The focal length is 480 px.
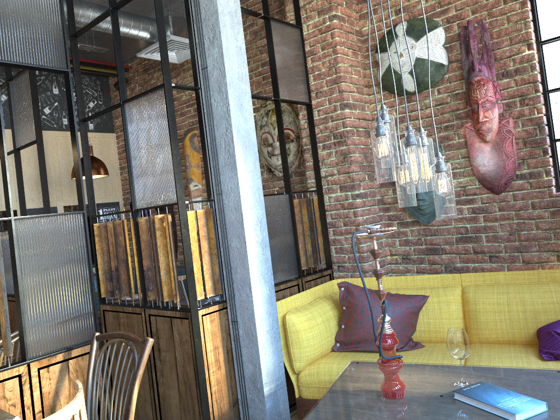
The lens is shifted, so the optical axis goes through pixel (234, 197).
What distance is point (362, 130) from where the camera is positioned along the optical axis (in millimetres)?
3604

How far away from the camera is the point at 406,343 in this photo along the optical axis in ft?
9.58

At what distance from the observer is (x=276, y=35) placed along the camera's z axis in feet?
11.4

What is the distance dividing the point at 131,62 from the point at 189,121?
1.29 metres

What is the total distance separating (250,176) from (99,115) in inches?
45.6

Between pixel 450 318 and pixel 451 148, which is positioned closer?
pixel 450 318

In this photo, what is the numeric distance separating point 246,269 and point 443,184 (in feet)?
3.87

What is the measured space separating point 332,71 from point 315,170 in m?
0.74

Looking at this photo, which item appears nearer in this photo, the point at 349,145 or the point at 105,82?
the point at 349,145

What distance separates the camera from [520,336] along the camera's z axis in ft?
9.12

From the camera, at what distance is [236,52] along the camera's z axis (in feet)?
9.10

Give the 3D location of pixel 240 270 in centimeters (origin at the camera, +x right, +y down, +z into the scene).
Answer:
(4, 41, 270)

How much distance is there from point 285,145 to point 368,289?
3.66ft

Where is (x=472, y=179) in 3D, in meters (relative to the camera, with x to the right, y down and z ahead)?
(1.61, -0.12, 3.26)

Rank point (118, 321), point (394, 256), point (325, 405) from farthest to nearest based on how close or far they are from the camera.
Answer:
1. point (394, 256)
2. point (118, 321)
3. point (325, 405)

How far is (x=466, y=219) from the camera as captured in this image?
3.30 meters

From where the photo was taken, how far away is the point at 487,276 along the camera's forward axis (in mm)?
3050

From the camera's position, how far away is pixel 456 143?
3.31m

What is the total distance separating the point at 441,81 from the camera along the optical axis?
3.36 meters

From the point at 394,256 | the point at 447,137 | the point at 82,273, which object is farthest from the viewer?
the point at 394,256

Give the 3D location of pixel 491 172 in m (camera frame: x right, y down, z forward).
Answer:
(1.67, -0.16, 3.12)

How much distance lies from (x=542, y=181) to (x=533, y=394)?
1.61 m

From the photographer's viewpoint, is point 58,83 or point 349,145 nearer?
point 349,145
